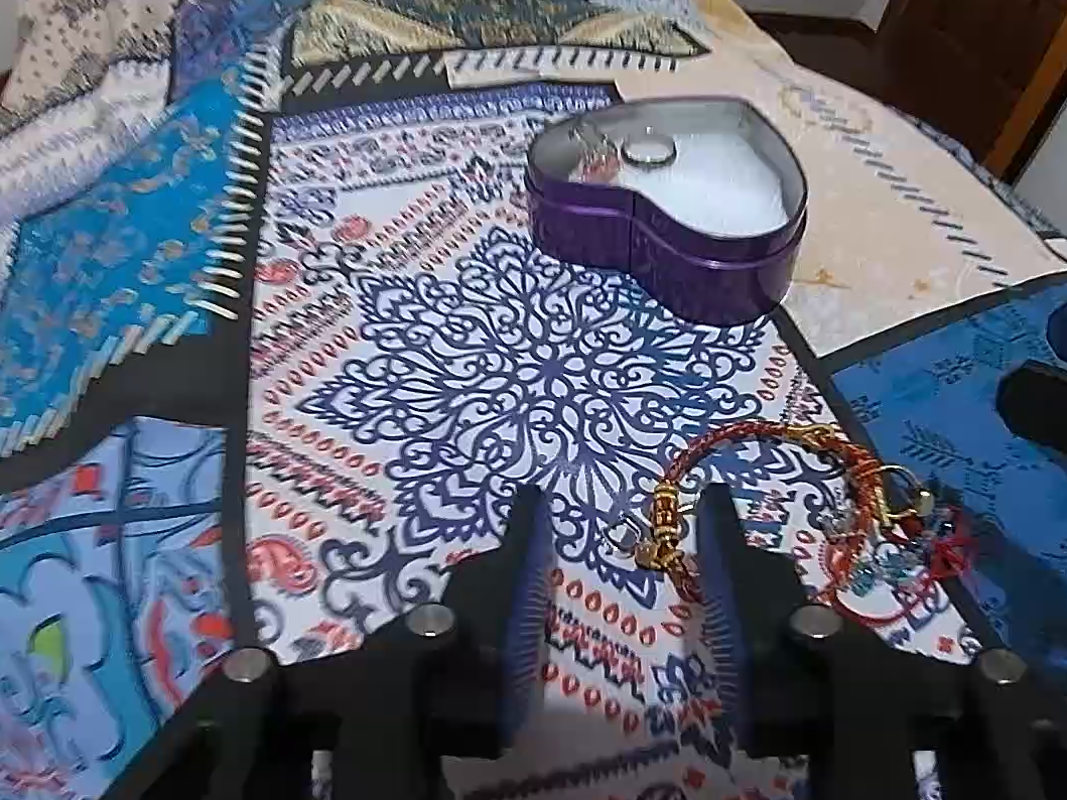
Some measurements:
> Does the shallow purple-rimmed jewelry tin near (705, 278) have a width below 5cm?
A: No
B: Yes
A
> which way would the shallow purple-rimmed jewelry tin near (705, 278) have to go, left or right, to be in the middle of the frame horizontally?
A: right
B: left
B
